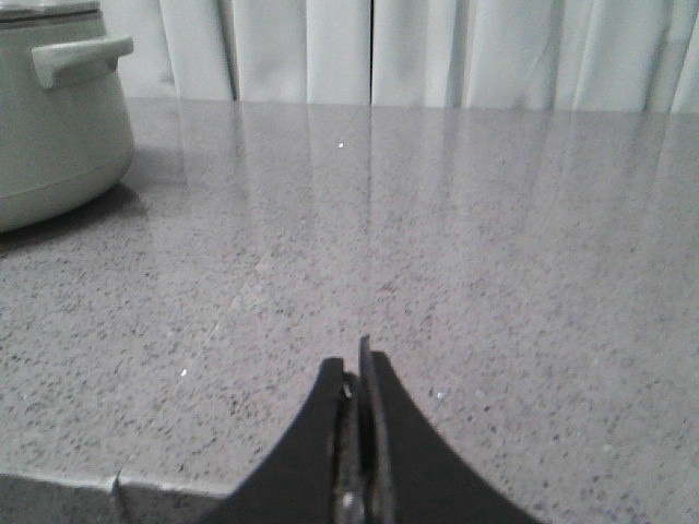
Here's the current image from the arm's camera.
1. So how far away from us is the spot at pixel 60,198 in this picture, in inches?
14.5
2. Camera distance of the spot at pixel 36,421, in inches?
8.7
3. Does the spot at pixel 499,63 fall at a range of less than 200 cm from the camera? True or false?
True
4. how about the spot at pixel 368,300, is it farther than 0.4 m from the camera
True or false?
False
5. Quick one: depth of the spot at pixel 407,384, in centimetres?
23.9
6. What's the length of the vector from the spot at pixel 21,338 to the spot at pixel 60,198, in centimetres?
13.1
